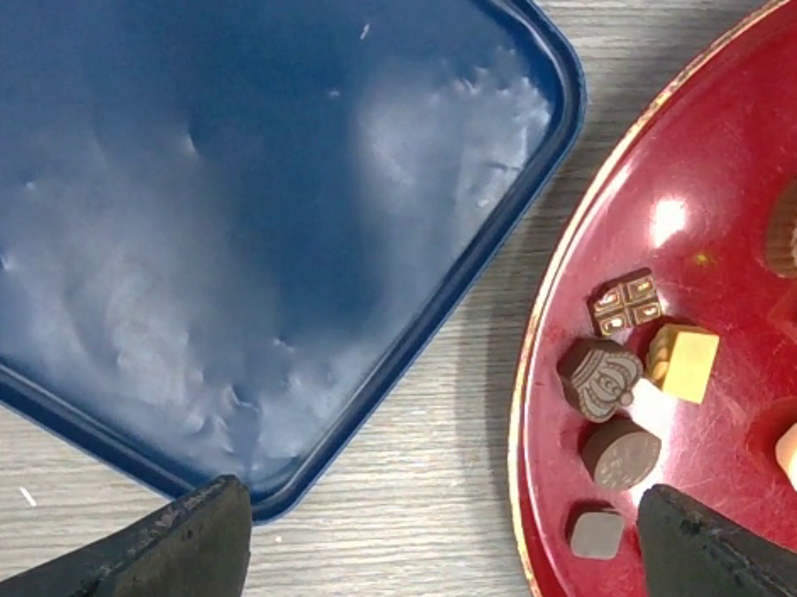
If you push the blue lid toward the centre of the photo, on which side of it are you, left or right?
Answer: Left
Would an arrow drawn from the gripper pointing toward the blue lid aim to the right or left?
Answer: Left
